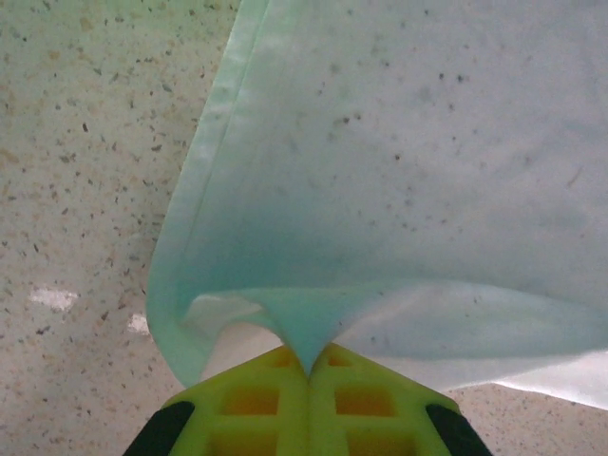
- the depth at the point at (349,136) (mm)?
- Maybe 181 millimeters.
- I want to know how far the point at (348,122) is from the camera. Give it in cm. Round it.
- I'd say 18 centimeters.
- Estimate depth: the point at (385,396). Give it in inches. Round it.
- Maybe 3 inches.
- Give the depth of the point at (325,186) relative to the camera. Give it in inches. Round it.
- I'd estimate 7 inches.
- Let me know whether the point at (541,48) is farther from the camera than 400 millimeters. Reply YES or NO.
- NO
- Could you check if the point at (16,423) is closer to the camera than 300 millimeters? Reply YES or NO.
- YES
